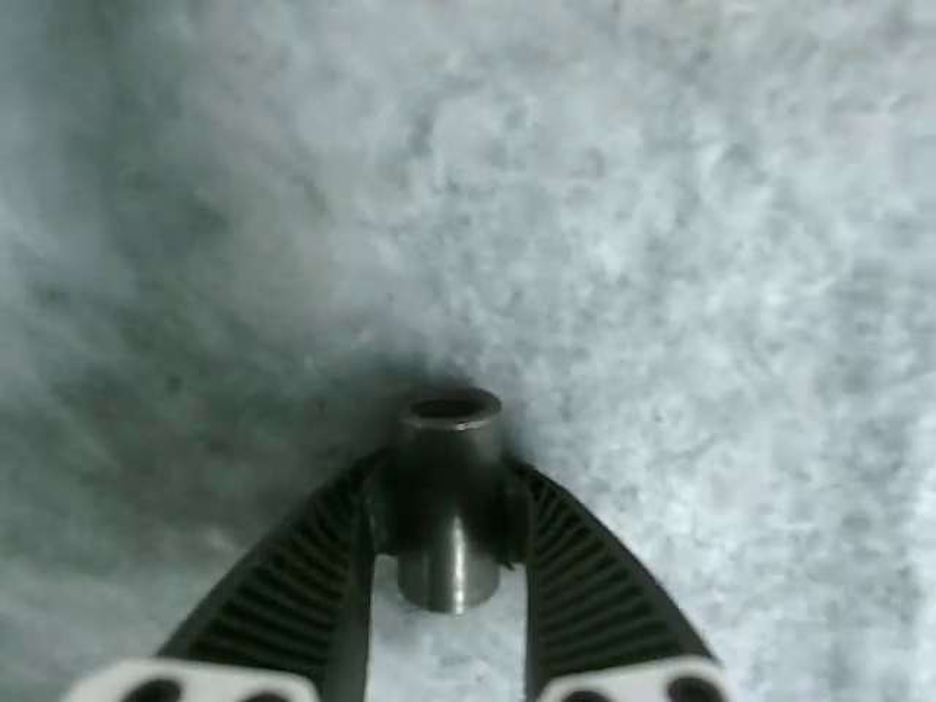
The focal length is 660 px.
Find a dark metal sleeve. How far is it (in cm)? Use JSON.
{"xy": [446, 438], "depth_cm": 9.7}
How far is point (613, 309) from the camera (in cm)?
10.6
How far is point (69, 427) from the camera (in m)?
0.112
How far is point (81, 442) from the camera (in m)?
0.112
